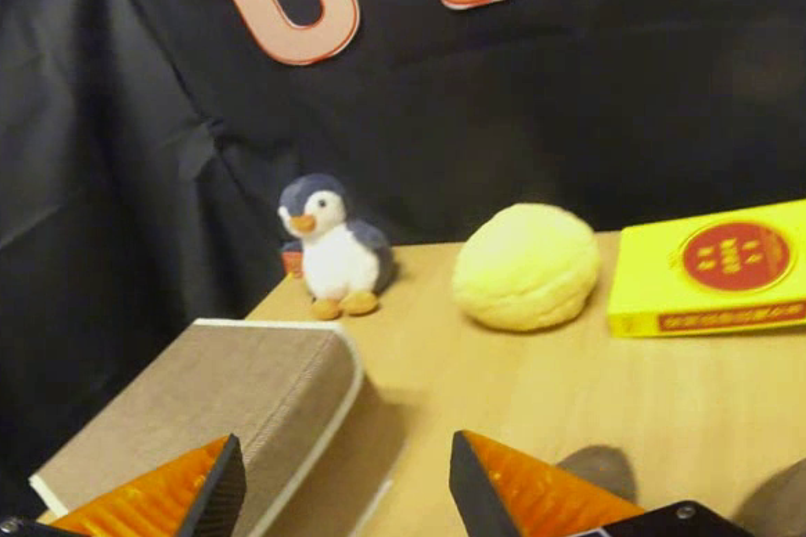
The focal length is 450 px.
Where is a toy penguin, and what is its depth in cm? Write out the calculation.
Location: (334, 247)
Edge pixels: (300, 256), (380, 231)
Apparent size = sqrt((380 - 300)^2 + (256 - 231)^2) = 84 px
True size ≈ 12.6 cm
Distance from the camera = focal length * true size / apparent size = 450 * 12.6 / 84 = 67.5 cm
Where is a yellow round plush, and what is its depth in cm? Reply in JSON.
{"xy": [526, 267], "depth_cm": 45.2}
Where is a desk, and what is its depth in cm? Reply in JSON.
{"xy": [666, 418], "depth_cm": 30.7}
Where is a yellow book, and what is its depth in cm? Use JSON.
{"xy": [729, 267], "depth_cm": 35.5}
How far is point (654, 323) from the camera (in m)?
0.385
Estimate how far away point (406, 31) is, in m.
0.649
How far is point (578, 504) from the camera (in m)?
0.087
